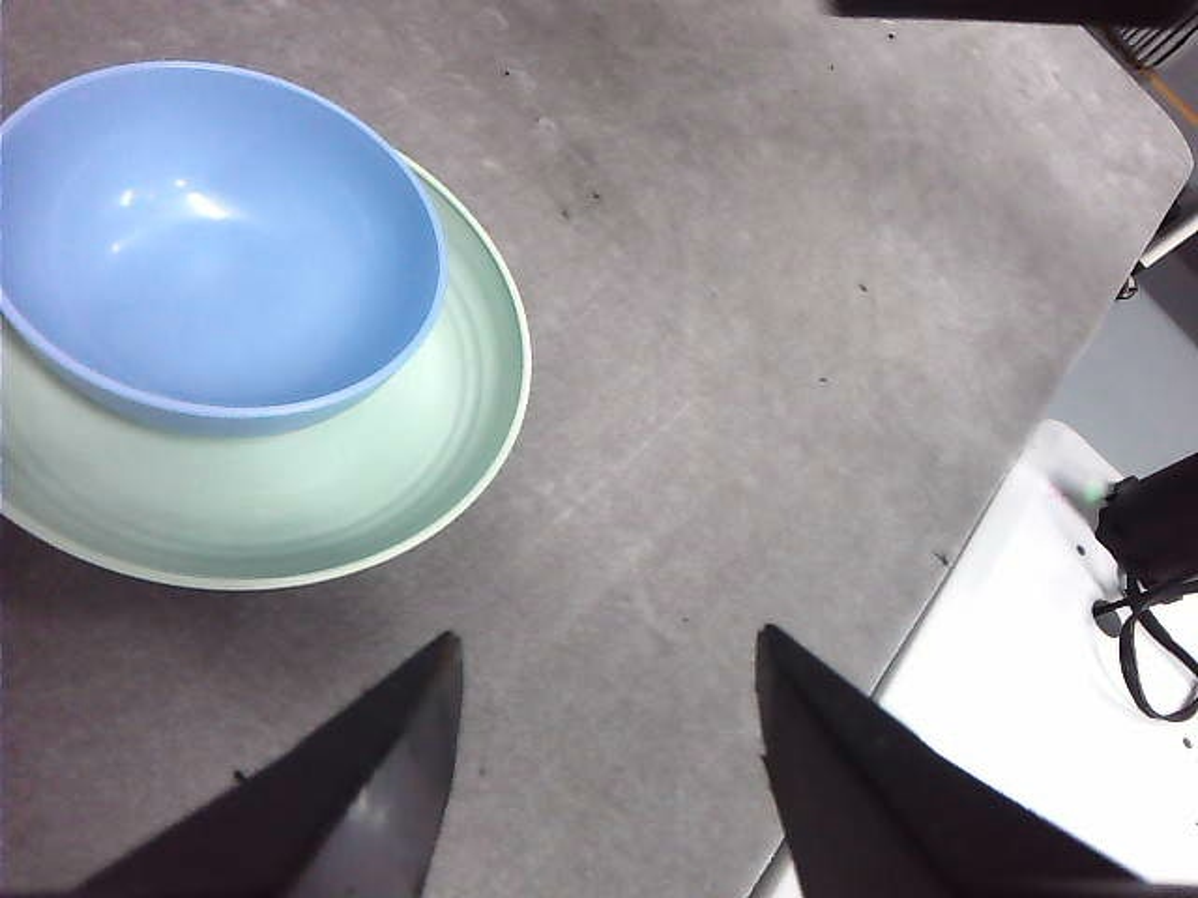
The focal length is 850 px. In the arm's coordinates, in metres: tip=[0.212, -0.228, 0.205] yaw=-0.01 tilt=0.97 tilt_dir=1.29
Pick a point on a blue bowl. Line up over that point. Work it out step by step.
Blue bowl: pixel (221, 251)
Going straight down, the gripper lands at: (406, 836)
Error right in the picture ~ -0.094 m
Error up in the picture ~ 0.181 m
Picture right, in the arm's axes = (cos(yaw), sin(yaw)) = (cos(-0.01), sin(-0.01)) = (1.000, -0.010)
Picture up, in the arm's axes = (-sin(yaw), cos(yaw)) = (0.010, 1.000)
Move = error right * picture right + error up * picture up = -0.094 * (1.000, -0.010) + 0.181 * (0.010, 1.000) = (-0.092, 0.182) m
Goal = tip + move = (0.212, -0.228) + (-0.092, 0.182) = (0.120, -0.046) m
Distance to move = sqrt((-0.092)**2 + 0.182**2) = 0.204 m
Lined up to begin with (within 0.02 m)? 0.204 >= 0.02, so no
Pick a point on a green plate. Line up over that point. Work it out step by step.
Green plate: pixel (319, 504)
Going straight down, the gripper lands at: (406, 836)
Error right in the picture ~ -0.045 m
Error up in the picture ~ 0.097 m
Picture right, in the arm's axes = (cos(yaw), sin(yaw)) = (cos(-0.01), sin(-0.01)) = (1.000, -0.010)
Picture up, in the arm's axes = (-sin(yaw), cos(yaw)) = (0.010, 1.000)
Move = error right * picture right + error up * picture up = -0.045 * (1.000, -0.010) + 0.097 * (0.010, 1.000) = (-0.044, 0.097) m
Goal = tip + move = (0.212, -0.228) + (-0.044, 0.097) = (0.168, -0.131) m
Distance to move = sqrt((-0.044)**2 + 0.097**2) = 0.107 m
Lined up to begin with (within 0.02 m)? 0.107 >= 0.02, so no
